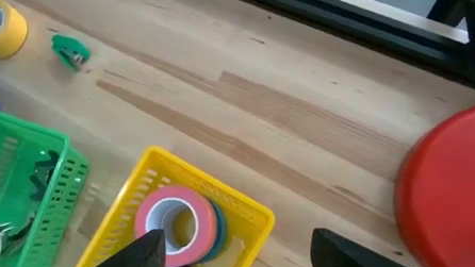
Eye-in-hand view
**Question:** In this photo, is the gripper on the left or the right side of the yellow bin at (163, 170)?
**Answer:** Right

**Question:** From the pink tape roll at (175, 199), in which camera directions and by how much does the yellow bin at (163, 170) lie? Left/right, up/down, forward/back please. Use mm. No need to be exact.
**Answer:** Left by 13 mm / up by 23 mm / forward by 32 mm

